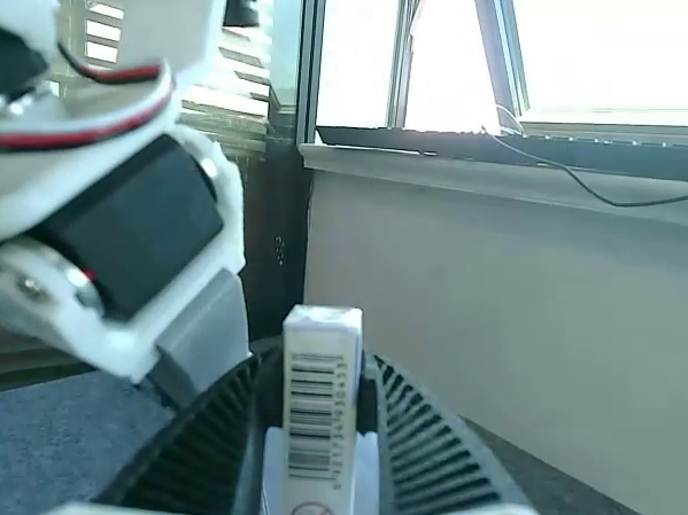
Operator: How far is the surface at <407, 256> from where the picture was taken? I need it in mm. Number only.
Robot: 598
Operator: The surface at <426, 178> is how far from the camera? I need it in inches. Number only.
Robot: 20.8
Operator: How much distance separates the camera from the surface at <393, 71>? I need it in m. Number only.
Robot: 0.745
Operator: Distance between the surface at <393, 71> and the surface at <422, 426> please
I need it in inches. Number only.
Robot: 28.1
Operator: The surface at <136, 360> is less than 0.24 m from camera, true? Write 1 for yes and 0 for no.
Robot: 1
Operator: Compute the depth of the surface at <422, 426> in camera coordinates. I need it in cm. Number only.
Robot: 9.8
